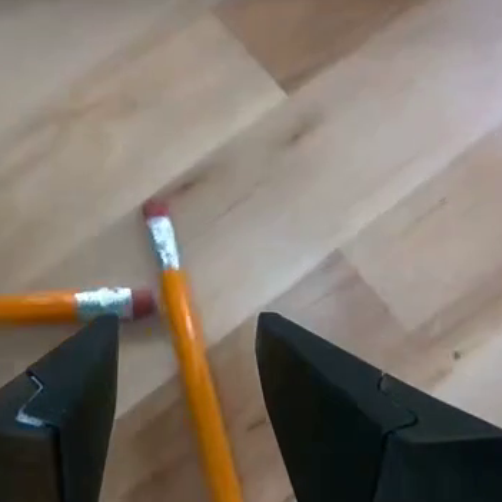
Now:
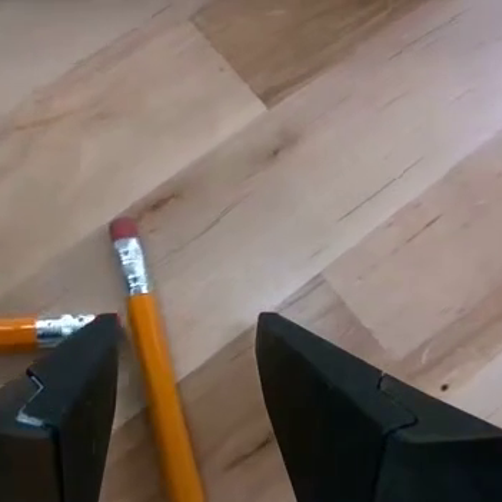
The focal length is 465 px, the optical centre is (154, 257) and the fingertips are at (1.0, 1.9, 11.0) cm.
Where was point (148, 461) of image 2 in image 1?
[179, 421]
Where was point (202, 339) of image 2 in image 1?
[229, 309]
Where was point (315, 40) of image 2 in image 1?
[331, 29]
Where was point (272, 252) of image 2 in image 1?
[293, 229]
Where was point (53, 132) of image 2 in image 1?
[85, 121]
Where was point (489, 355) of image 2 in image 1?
[500, 325]
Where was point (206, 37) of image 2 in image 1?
[228, 29]
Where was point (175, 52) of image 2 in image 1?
[197, 44]
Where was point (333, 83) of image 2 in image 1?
[349, 71]
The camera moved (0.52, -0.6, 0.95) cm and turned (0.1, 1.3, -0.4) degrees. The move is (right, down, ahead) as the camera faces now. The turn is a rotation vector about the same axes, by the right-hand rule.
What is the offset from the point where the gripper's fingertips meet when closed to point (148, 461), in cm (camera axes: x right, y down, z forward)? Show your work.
Match in image 1: (179, 421)
Lens distortion: small
With the camera's turn undone = (179, 421) rotated by (-0.1, -1.3, 0.4) degrees = (167, 422)
Disparity in y = 422 - 461 = -39 px
Pixels from centre = 422 - 257 = 165 px
Depth = (focal length * move down - pixels from centre * move ahead) / disparity = (465 * (-0.6) - 165 * 0.95) / (-39) = (-279 - 156.75) / (-39) = -435.75 / (-39) = 11.2 cm
Right of the camera = (x - centre x) * depth / focal length = (148 - 154) * 11.2 / 465 = -0.1 cm
Down from the camera = (y - centre y) * depth / focal length = (461 - 257) * 11.2 / 465 = 4.9 cm
Offset = (right, down, depth) - fingertips = (-0.1, 4.9, 11.2) - (1.0, 1.9, 11.0) = (-1.1, 3.0, 0.2) cm
If I closed now, would that point be between the fingertips? no
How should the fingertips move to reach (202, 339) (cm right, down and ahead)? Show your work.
Match in image 1: (229, 309)
Lens distortion: small
With the camera's turn undone = (229, 309) rotated by (-0.1, -1.3, 0.4) degrees = (218, 310)
Disparity in y = 310 - 339 = -29 px
Pixels from centre = 310 - 257 = 53 px
Depth = (focal length * move down - pixels from centre * move ahead) / disparity = (465 * (-0.6) - 53 * 0.95) / (-29) = (-279 - 50.35) / (-29) = -329.35 / (-29) = 11.4 cm
Right of the camera = (x - centre x) * depth / focal length = (202 - 154) * 11.4 / 465 = 1.2 cm
Down from the camera = (y - centre y) * depth / focal length = (339 - 257) * 11.4 / 465 = 2.0 cm
Offset = (right, down, depth) - fingertips = (1.2, 2.0, 11.4) - (1.0, 1.9, 11.0) = (0.2, 0.1, 0.4) cm
If I closed now, would that point be between the fingertips? yes
